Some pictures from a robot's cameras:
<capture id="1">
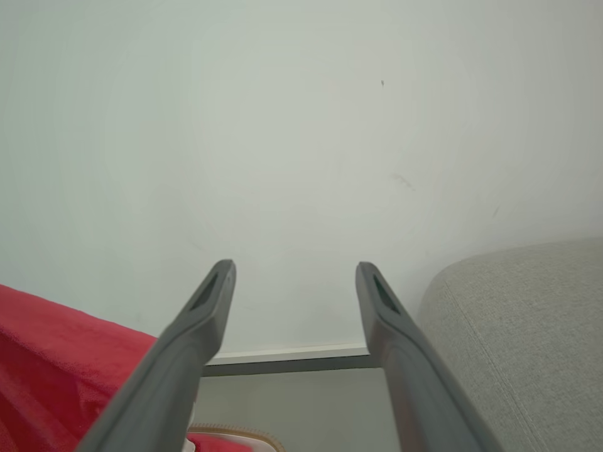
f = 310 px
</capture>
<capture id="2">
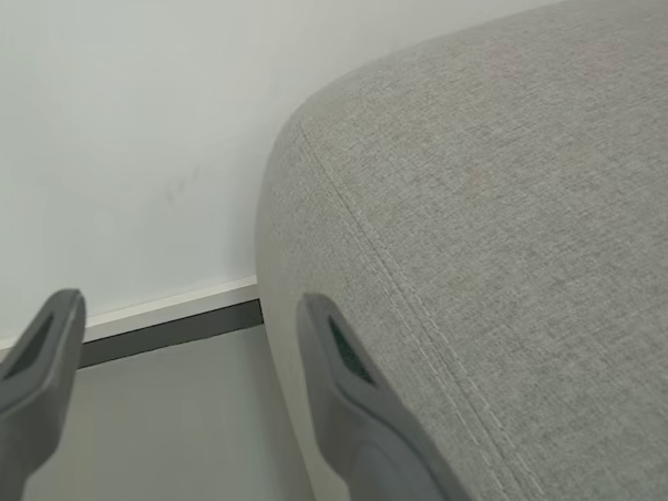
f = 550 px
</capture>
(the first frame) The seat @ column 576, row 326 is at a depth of 27 centimeters.
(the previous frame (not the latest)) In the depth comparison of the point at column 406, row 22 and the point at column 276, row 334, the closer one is the point at column 406, row 22.
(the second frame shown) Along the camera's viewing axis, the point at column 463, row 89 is 29 centimeters out.
